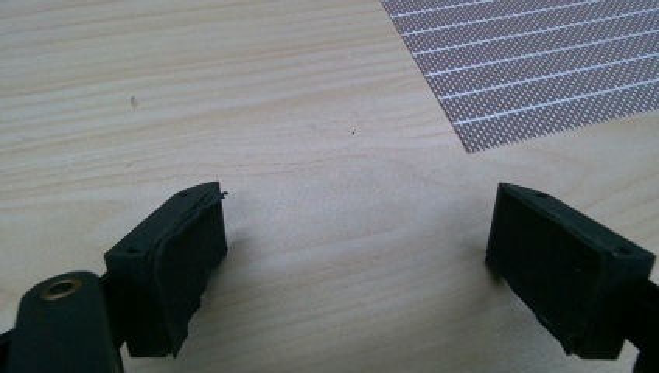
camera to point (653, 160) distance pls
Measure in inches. 4.6 inches
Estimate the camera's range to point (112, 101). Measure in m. 0.129 meters
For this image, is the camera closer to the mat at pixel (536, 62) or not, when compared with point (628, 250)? no
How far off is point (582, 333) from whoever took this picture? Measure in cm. 6.3 centimeters
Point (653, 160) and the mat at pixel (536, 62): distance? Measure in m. 0.054 meters
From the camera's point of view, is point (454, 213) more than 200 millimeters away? no
